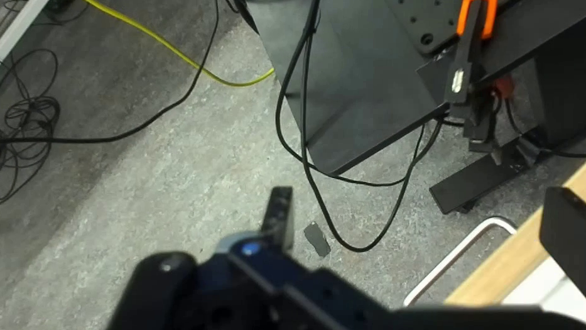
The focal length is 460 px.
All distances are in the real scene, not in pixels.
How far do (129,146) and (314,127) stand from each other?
139.2cm

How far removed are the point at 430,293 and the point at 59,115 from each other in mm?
1632

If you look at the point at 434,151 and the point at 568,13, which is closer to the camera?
the point at 568,13

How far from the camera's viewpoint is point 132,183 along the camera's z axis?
1.658 meters

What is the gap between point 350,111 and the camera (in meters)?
0.439

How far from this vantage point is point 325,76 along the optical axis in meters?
0.462

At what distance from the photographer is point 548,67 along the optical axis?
1.931 feet

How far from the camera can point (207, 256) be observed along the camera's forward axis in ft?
4.685

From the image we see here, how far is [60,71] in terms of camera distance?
6.643 ft

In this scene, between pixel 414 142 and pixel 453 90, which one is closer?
pixel 453 90

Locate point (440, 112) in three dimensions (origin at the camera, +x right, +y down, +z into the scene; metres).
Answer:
(0.133, -0.047, 0.404)

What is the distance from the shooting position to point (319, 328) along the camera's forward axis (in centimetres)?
8.6

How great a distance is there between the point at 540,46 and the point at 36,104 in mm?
2113

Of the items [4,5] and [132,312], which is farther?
[4,5]

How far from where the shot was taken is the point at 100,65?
1.899 meters

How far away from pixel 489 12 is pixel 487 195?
76.1 cm

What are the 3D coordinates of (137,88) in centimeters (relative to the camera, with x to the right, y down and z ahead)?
(-58.0, -28.8, 175.8)

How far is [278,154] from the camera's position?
4.516 ft

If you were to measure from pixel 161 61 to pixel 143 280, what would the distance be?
173.4 centimetres

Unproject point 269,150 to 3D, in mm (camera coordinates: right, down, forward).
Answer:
(-71, -44, 1399)

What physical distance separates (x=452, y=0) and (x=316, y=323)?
0.380 meters

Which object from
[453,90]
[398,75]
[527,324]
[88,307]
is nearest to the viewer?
[527,324]

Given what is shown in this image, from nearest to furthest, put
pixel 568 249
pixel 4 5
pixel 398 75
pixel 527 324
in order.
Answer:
pixel 527 324, pixel 568 249, pixel 398 75, pixel 4 5
